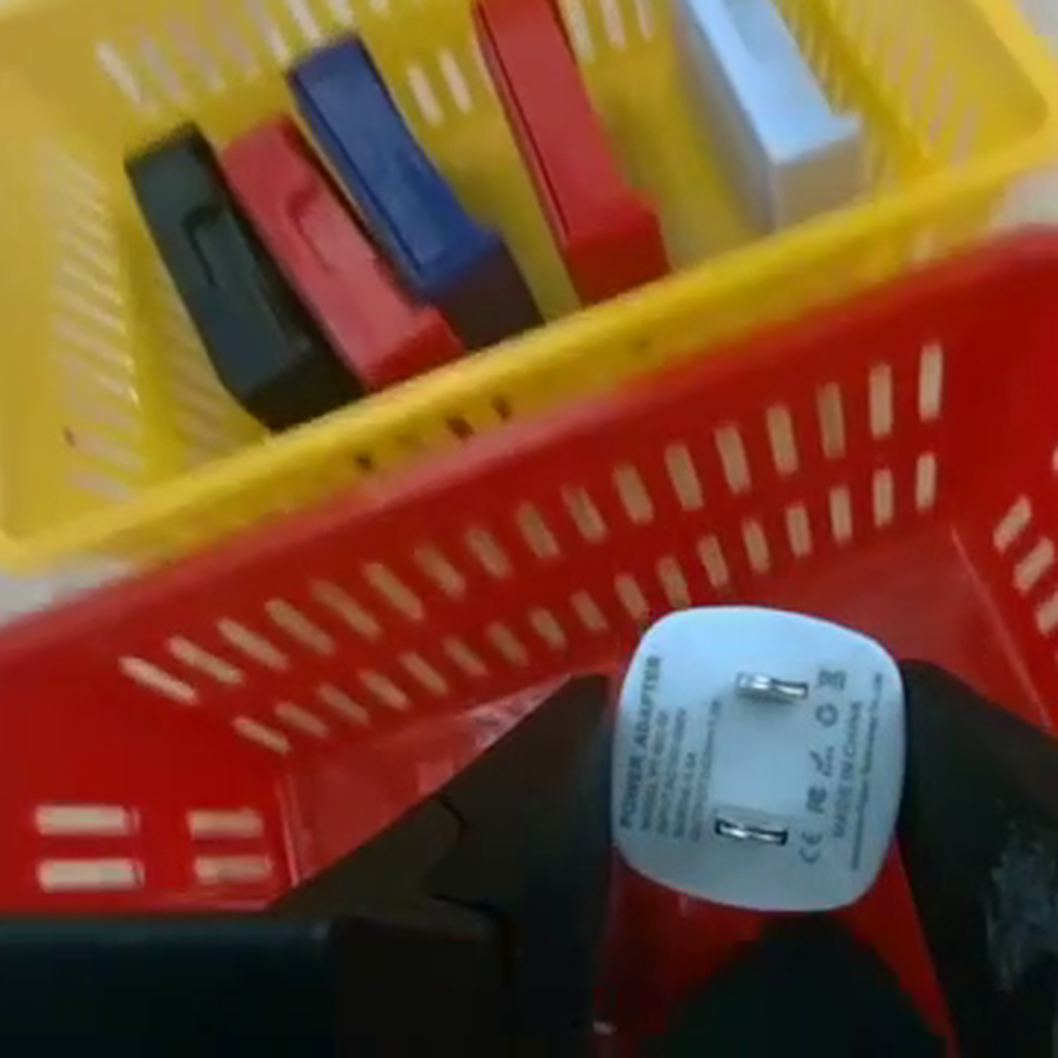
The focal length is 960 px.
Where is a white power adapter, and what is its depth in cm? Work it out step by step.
Position in the image: (759, 736)
Endpoints: (743, 905), (773, 613)
Size in pixels = √((773 - 743)² + (905 - 613)²) = 294 px
Real size ≈ 2.9 cm
Depth = focal length · real size / size in pixels = 960 · 2.9 / 294 = 9.5 cm
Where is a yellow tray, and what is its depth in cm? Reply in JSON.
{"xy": [124, 468], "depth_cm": 14.9}
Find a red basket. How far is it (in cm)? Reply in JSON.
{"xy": [941, 471], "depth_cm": 14.3}
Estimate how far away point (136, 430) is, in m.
0.154
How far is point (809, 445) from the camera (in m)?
0.128
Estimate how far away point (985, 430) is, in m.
0.135
